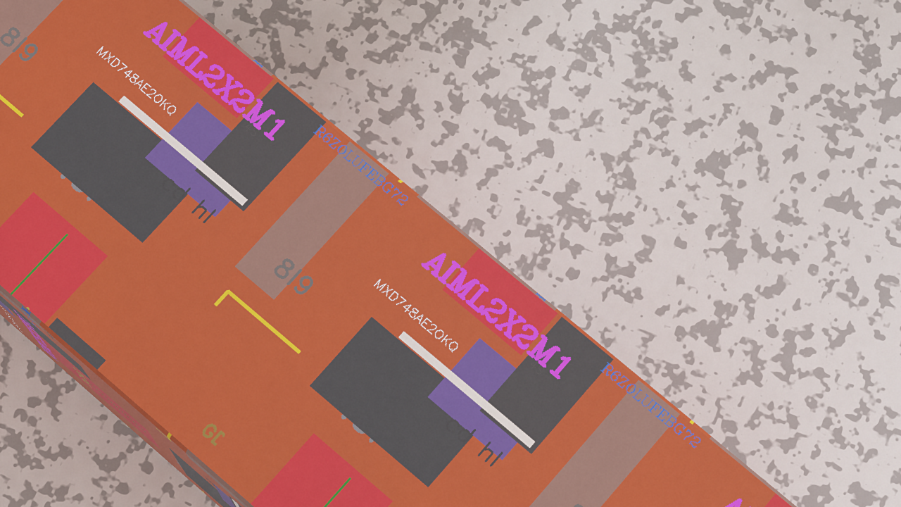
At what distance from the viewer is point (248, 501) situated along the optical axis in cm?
47.1

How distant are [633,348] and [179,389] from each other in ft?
0.389

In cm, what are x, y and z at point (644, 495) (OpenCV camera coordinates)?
(3.9, 4.8, 47.0)

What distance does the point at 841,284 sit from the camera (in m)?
0.549

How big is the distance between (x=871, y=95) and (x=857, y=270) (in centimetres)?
4.4

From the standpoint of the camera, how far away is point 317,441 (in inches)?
18.66

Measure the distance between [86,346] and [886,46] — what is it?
0.209 m

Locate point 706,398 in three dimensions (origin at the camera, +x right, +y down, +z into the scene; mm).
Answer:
(59, 33, 542)

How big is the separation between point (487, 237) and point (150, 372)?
10.6cm

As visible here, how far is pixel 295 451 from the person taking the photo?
473 millimetres

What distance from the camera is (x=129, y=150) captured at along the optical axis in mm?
491

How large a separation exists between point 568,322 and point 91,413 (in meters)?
0.126

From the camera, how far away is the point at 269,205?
48.8 cm

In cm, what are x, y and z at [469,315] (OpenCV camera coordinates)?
(0.4, 1.3, 48.1)

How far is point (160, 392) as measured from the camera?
0.477 meters

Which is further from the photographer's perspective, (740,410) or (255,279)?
(740,410)

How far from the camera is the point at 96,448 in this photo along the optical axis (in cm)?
54.0

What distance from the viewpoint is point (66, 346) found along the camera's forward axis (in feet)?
1.576

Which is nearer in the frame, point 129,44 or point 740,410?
point 129,44

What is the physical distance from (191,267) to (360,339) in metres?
0.038

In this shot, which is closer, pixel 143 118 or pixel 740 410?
pixel 143 118
